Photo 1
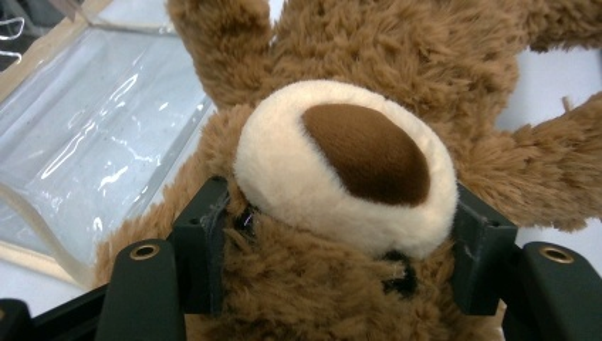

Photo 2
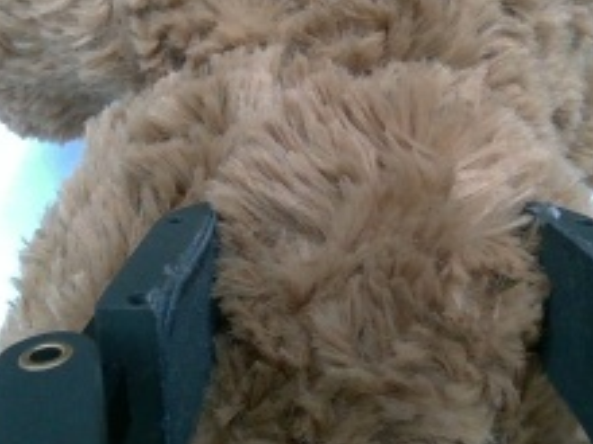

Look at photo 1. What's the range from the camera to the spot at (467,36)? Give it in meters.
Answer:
0.127
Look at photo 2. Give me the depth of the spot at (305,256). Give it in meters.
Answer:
0.088
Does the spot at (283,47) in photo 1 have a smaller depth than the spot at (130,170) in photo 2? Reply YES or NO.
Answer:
NO
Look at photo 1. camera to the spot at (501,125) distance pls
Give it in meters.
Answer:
0.220
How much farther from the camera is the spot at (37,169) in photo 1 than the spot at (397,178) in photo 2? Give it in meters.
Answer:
0.156
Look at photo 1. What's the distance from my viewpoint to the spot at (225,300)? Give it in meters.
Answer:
0.082
